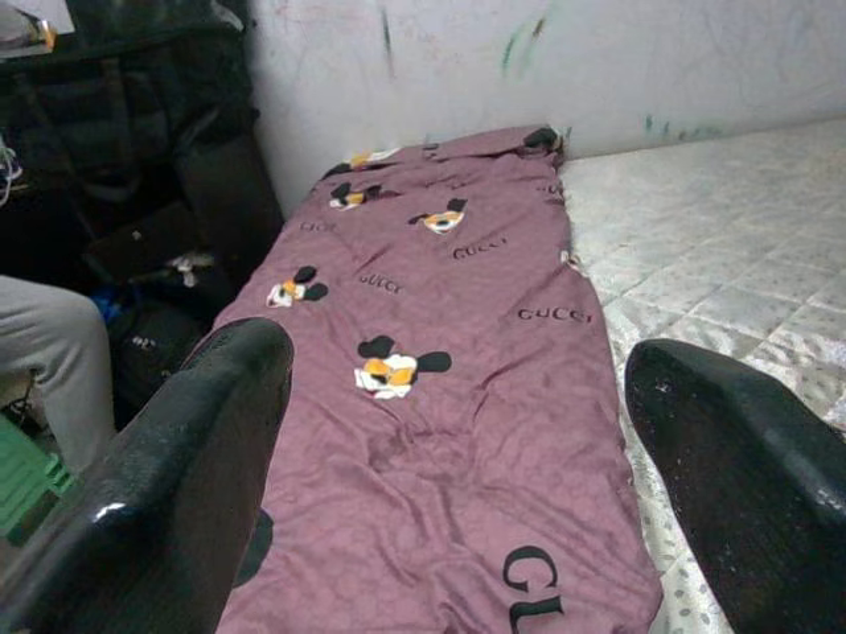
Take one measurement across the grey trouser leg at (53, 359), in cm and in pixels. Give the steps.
Physical size ~ 32.8 cm
Endpoints: (49, 287), (60, 451)
Size in the image = sqrt((60 - 49)**2 + (451 - 287)**2) = 164 px
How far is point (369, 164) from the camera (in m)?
1.34
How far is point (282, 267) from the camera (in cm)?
104.3
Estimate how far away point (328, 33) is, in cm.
127.5
